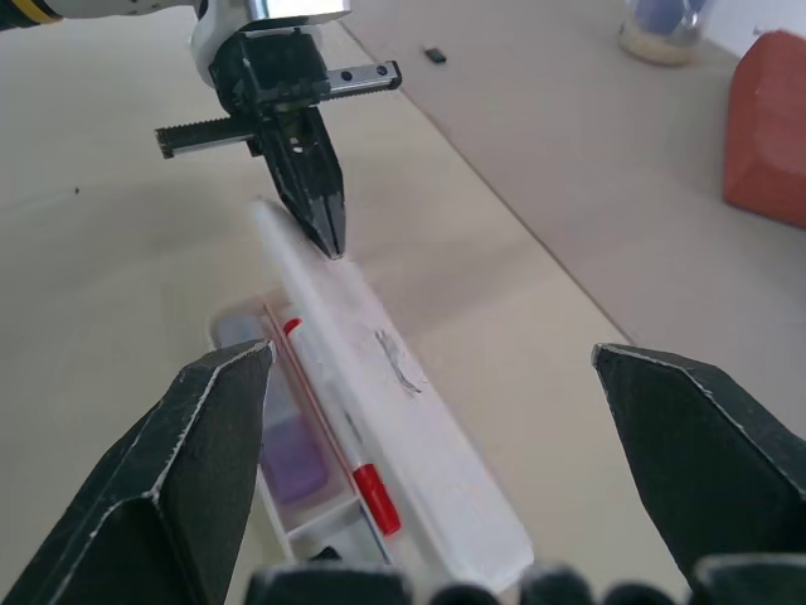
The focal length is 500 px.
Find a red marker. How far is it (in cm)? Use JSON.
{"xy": [374, 495], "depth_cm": 22.7}
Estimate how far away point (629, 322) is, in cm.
31.5
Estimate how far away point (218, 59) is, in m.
0.242
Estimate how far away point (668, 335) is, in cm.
31.1
